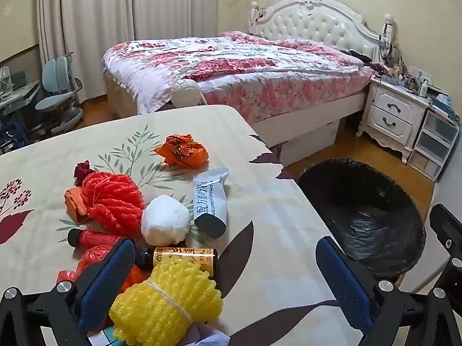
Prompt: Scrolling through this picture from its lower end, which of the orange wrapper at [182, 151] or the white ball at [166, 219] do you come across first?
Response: The white ball.

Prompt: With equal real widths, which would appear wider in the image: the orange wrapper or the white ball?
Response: The white ball.

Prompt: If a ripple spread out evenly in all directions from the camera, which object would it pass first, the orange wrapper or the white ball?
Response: The white ball.

